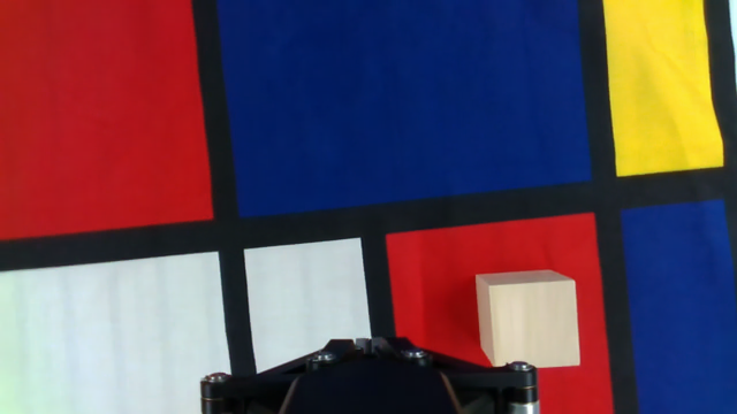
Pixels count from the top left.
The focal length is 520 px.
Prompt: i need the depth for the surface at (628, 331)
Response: about 431 millimetres

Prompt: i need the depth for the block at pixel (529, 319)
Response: about 374 millimetres

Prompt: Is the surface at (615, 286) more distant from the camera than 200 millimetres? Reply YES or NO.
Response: YES

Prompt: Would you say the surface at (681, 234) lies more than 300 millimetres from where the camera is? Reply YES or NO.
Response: YES

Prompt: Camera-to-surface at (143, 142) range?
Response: about 434 millimetres

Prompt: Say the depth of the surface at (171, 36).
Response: about 433 millimetres

